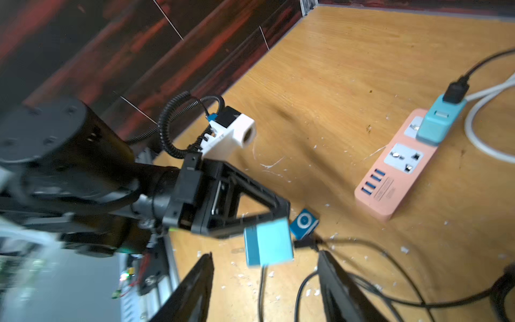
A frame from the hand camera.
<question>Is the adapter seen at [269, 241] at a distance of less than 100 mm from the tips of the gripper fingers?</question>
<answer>Yes</answer>
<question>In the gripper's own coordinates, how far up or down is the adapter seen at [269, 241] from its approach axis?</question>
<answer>Down: 40 mm</answer>
